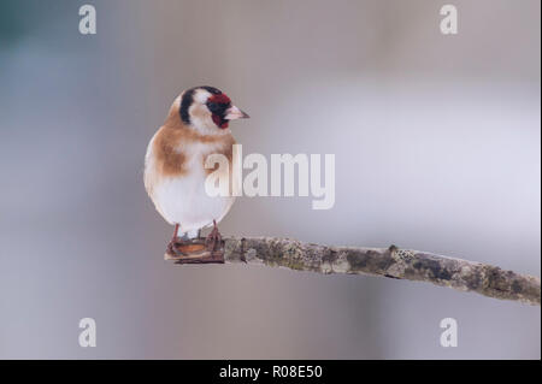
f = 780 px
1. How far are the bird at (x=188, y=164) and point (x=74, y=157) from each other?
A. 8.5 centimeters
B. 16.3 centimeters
A
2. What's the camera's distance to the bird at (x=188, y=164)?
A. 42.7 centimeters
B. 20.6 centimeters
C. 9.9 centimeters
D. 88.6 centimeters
A
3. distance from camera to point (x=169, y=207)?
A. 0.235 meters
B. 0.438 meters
B
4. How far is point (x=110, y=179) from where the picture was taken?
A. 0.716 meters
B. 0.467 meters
B
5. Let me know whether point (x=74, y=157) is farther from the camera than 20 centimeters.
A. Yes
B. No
A
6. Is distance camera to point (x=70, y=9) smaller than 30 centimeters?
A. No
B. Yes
A
